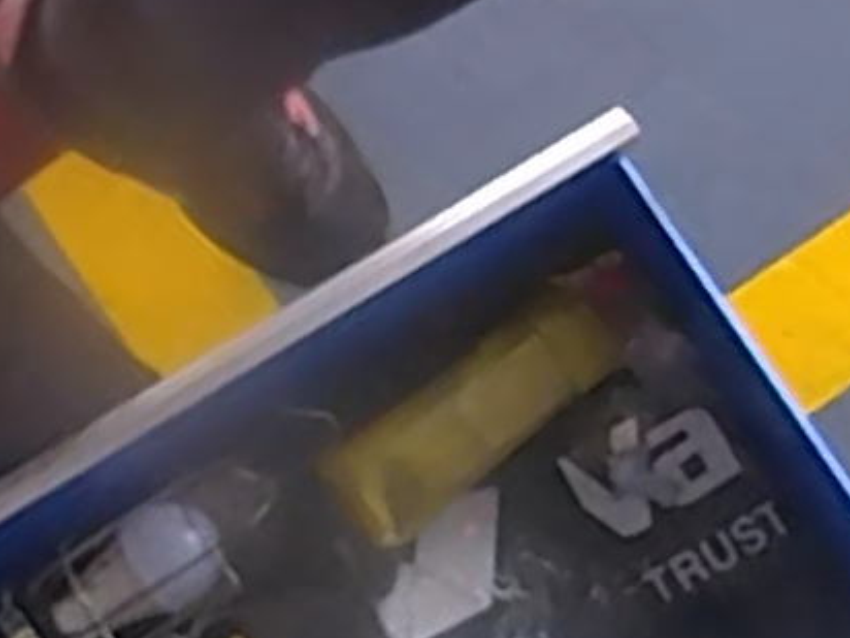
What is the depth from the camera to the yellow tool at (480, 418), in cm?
87.9
